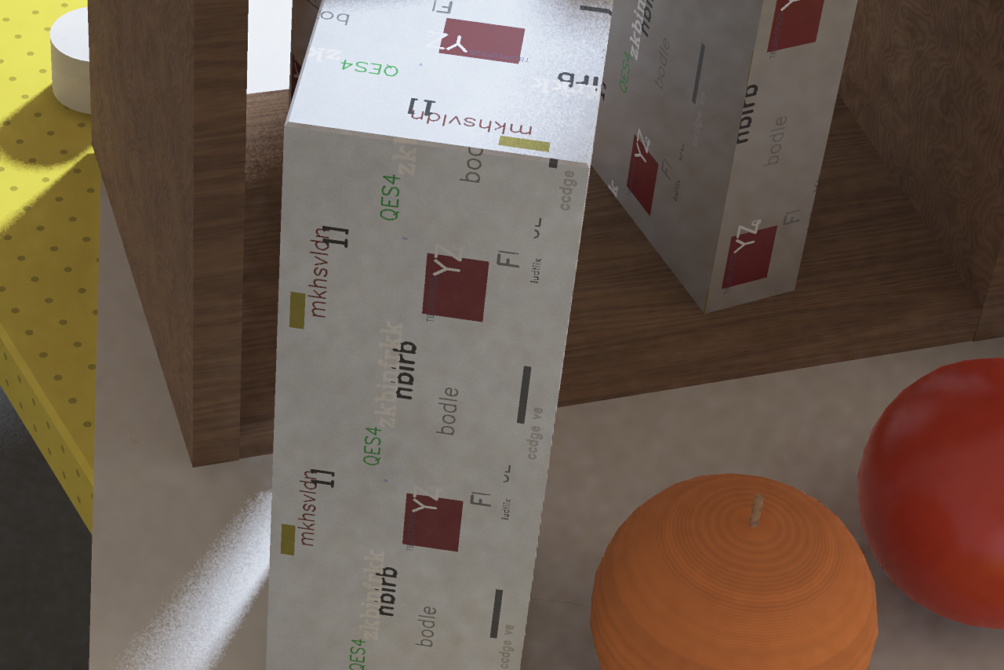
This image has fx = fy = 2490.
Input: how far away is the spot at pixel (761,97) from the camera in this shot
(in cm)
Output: 75.5
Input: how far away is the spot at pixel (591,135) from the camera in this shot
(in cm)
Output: 57.3
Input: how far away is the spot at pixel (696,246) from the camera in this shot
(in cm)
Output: 80.4
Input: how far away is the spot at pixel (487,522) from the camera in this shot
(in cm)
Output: 64.5
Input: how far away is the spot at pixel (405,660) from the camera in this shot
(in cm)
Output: 68.5
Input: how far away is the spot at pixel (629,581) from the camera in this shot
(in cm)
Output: 66.4
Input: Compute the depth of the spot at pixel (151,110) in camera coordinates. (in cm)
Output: 73.7
